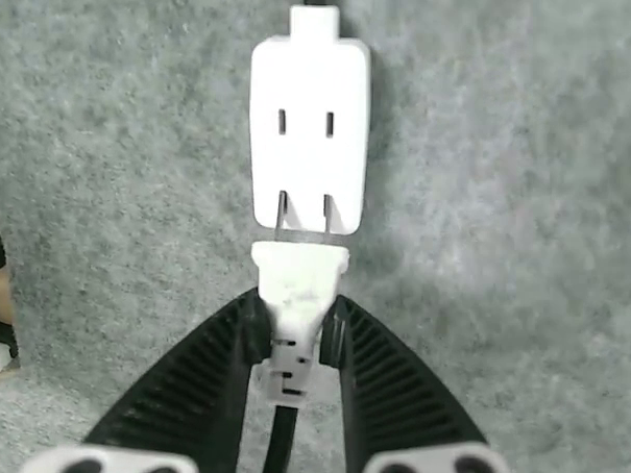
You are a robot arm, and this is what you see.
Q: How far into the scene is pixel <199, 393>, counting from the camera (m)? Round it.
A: about 0.09m
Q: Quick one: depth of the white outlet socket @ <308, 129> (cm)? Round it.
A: about 12cm
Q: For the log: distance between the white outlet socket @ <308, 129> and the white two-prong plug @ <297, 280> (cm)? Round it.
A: about 4cm
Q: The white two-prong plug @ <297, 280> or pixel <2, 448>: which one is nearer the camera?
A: the white two-prong plug @ <297, 280>
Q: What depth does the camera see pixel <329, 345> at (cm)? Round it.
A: about 11cm
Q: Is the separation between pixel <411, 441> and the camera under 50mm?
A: no
